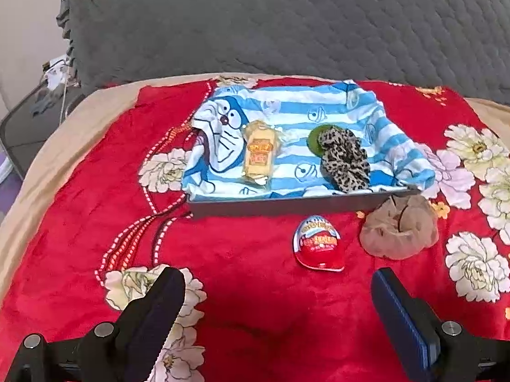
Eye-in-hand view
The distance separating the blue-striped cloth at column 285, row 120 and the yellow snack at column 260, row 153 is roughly 140 mm.
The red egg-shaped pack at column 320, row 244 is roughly 53 mm across.
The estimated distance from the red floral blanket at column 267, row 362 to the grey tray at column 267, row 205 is 187 mm.
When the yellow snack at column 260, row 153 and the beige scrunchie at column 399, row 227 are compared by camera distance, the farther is the yellow snack.
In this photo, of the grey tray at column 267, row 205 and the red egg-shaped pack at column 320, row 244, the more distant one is the grey tray.
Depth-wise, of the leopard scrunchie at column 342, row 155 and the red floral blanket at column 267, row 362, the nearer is the red floral blanket.
